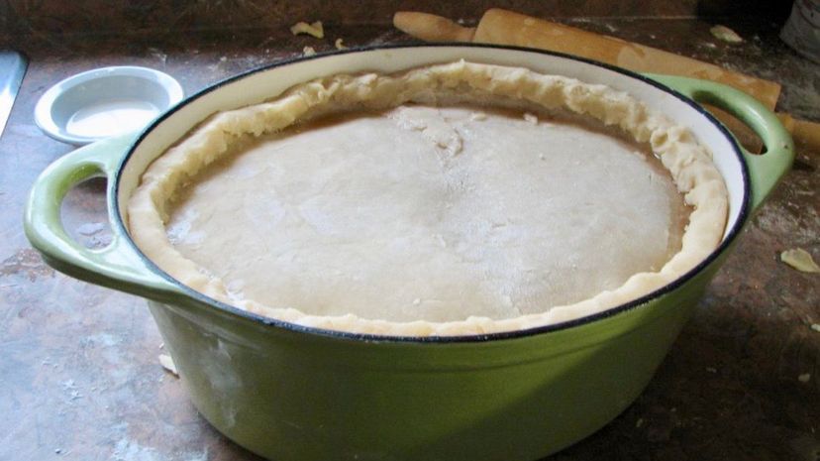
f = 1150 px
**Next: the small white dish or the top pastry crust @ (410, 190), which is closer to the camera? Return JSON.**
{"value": "top pastry crust"}

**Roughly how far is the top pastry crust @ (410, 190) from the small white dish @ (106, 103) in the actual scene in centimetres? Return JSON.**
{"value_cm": 27.0}

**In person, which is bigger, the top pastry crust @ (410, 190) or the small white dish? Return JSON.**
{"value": "top pastry crust"}

